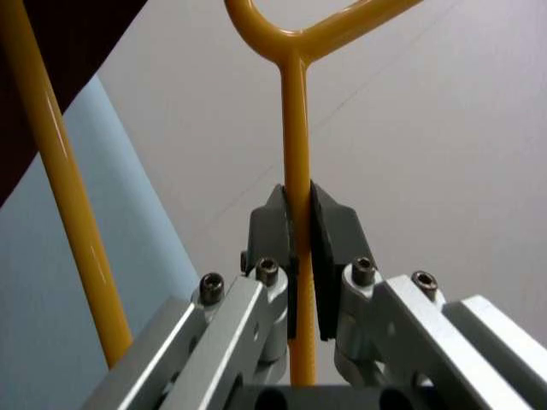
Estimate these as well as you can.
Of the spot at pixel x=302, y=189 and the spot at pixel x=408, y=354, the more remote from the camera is the spot at pixel x=302, y=189.
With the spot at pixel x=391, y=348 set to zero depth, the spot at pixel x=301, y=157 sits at 4.8 cm.
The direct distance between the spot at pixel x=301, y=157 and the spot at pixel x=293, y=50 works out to 3.5 cm.
